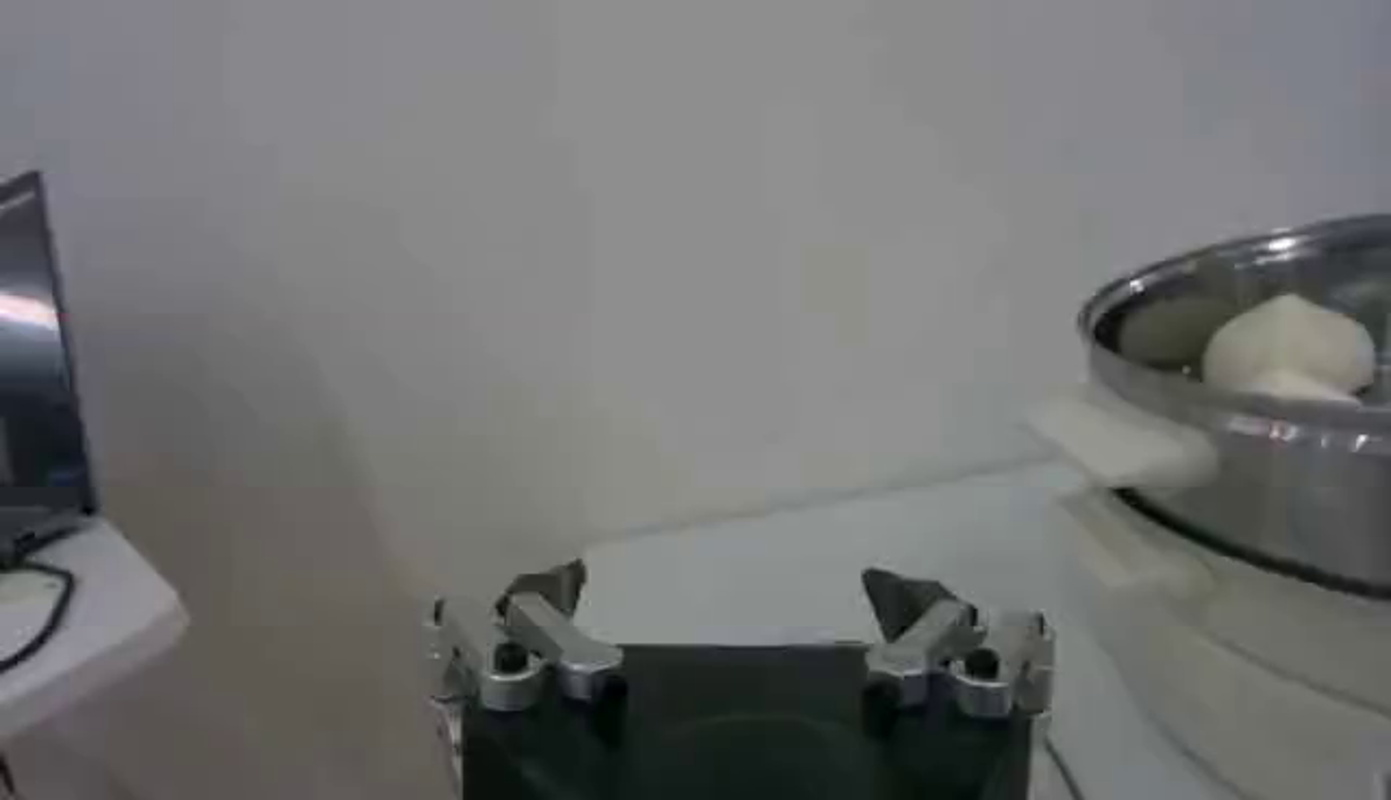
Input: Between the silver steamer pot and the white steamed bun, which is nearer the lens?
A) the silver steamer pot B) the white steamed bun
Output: A
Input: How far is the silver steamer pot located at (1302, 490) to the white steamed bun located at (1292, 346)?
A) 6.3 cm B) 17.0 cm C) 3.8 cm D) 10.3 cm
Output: B
